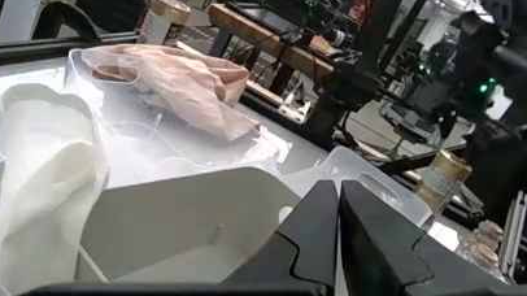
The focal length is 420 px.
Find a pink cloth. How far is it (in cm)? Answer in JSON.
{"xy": [197, 81], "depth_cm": 56.6}
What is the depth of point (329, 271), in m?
0.062
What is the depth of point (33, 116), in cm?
18.7
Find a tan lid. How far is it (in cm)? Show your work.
Location: (168, 7)
Edge pixels: (152, 0), (187, 17)
Size in pixels = √((187 − 152)² + (17 − 0)²) = 39 px
Physical size ≈ 5.7 cm
Depth = focal length × physical size ÷ size in pixels = 420 × 5.7 ÷ 39 = 61.4 cm
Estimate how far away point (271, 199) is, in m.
0.358
